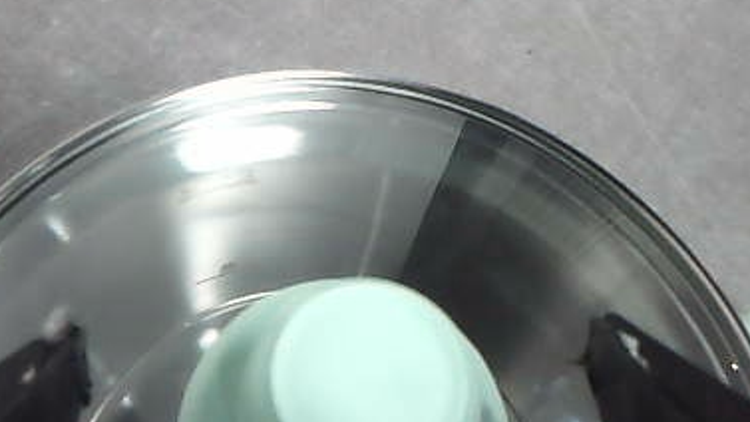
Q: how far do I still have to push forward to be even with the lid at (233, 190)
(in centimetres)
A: 6.7
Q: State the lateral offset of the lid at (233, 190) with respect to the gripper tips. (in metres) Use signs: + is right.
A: -0.023
